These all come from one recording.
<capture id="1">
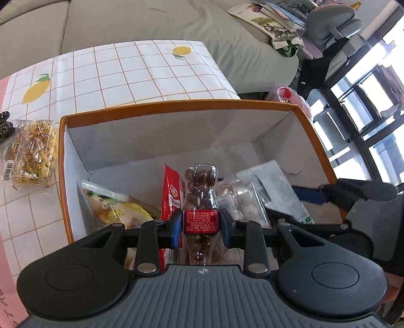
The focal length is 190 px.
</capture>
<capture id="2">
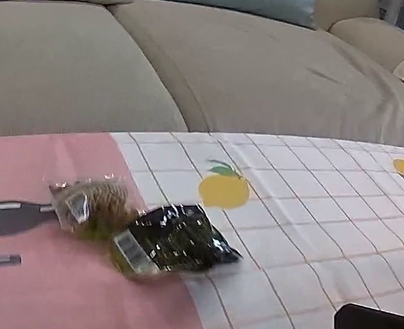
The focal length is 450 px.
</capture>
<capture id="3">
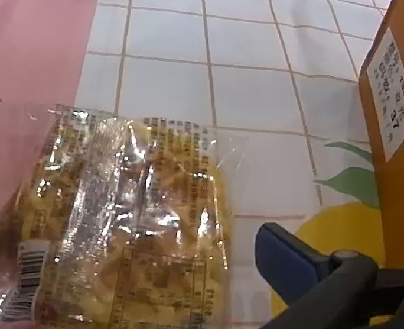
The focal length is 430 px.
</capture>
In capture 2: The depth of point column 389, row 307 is 369 mm.
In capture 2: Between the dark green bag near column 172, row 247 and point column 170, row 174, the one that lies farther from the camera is point column 170, row 174.
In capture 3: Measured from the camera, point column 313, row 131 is 233 mm away.
